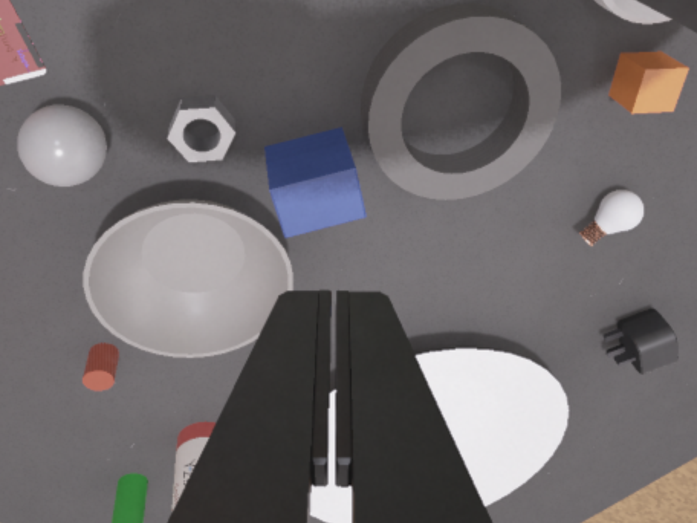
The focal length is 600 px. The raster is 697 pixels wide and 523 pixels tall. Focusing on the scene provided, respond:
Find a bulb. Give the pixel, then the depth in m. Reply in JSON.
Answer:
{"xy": [615, 216], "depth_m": 0.408}

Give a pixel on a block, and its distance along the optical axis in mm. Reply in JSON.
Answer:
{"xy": [314, 182], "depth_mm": 319}

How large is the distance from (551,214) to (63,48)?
327 millimetres

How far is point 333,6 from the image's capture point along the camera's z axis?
0.312m

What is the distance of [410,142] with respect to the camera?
1.221 ft

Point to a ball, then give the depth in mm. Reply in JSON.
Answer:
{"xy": [61, 146], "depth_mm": 294}

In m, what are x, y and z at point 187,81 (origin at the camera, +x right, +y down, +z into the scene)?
(-0.089, -0.099, 0.324)

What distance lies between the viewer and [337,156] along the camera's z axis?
1.087 ft

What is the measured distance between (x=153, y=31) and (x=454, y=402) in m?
0.394

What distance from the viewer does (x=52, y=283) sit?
1.296 feet

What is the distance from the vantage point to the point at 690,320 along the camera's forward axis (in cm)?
53.2

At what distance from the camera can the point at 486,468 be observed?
60.8cm

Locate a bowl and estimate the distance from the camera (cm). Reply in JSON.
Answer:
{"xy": [187, 279], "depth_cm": 40.6}

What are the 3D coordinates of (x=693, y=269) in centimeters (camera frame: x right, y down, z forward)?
(28.0, 0.6, 49.1)

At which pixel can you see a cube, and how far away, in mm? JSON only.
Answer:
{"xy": [647, 81], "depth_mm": 341}

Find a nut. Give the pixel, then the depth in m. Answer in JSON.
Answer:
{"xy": [202, 144], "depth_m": 0.341}

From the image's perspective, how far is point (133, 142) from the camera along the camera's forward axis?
0.342m

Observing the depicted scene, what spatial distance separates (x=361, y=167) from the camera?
378mm
